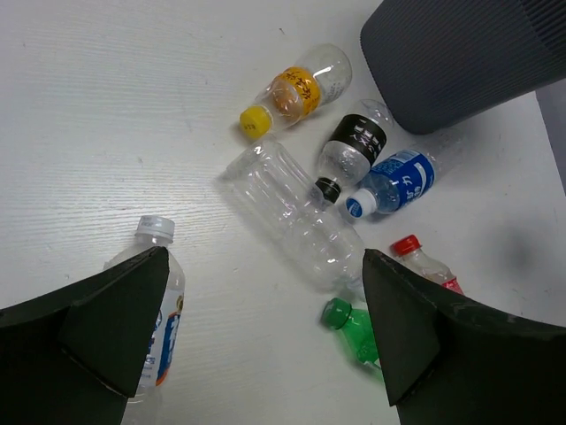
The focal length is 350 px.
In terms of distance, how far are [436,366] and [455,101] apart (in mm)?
443

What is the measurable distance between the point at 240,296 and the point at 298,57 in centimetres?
31.4

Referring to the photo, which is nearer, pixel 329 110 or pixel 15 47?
pixel 15 47

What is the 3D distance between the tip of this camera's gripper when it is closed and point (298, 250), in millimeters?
249

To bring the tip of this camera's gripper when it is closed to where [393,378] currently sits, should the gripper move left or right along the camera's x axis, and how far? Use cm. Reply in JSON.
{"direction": "right", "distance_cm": 4.2}

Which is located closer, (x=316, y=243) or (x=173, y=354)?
(x=173, y=354)

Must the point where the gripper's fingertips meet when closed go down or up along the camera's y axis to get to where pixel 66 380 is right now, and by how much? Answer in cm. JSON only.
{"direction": "down", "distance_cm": 2.1}

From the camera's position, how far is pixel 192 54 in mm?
388

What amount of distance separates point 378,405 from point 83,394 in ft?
1.289

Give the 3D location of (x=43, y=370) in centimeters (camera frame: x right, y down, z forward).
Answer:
(-4.9, 3.2, 7.2)

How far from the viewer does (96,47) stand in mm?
344

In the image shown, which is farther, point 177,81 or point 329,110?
point 329,110

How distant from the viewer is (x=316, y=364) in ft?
1.233

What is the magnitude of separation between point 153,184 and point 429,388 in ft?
1.020

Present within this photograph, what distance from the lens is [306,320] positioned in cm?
38.1

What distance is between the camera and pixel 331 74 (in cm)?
39.3

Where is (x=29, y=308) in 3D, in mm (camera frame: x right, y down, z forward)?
(-59, 22, 81)

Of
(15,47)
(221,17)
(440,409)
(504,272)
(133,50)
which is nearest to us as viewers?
(440,409)

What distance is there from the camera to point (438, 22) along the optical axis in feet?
1.313

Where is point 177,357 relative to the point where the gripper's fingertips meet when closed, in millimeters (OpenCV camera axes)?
(-86, 113, 169)

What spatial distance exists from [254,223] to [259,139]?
0.329 feet

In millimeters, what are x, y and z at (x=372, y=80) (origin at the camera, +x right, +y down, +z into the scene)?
(141, -199, 506)

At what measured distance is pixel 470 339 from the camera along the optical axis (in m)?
0.065

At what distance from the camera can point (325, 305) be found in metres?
0.395

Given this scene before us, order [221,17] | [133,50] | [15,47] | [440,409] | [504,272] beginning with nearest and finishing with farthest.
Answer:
[440,409] → [15,47] → [133,50] → [221,17] → [504,272]

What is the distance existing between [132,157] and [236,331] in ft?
0.657

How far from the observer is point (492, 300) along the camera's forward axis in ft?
1.699
